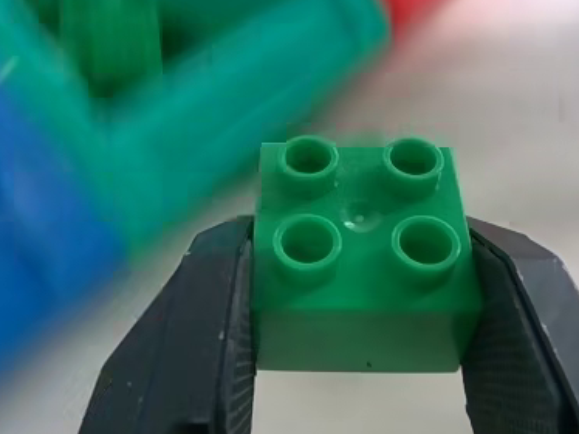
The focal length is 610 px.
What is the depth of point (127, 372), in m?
0.066
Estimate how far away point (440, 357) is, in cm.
9.1
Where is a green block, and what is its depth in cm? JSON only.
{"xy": [358, 258], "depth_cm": 8.9}
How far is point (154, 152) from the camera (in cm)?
14.2
